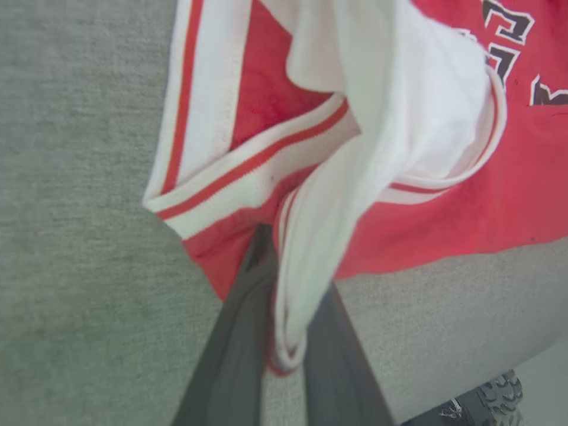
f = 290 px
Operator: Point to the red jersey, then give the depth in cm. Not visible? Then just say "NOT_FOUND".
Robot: x=512, y=194, 16.3 centimetres
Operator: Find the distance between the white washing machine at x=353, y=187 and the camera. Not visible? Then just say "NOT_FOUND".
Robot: NOT_FOUND
